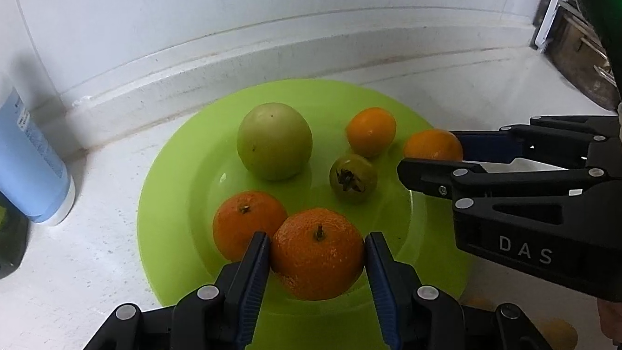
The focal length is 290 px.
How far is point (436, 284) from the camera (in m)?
0.139
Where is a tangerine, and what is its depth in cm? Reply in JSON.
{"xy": [249, 212], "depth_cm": 13.9}
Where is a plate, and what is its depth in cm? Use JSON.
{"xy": [334, 336], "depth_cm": 12.4}
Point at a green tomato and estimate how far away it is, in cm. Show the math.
Location: (352, 176)
Opposite edges: (335, 161), (370, 196)
Size in the image = √((370 − 335)² + (196 − 161)²) = 49 px
True size ≈ 3.0 cm
Distance from the camera = focal length × true size ÷ size in the image = 290 × 3.0 ÷ 49 = 17.8 cm
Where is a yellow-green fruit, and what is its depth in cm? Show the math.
Location: (275, 137)
Opposite edges: (274, 102), (274, 180)
Size in the image = 180 − 102 = 78 px
True size ≈ 4.9 cm
Distance from the camera = focal length × true size ÷ size in the image = 290 × 4.9 ÷ 78 = 18.2 cm
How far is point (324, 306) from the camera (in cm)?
14.0
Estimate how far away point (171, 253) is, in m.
0.146
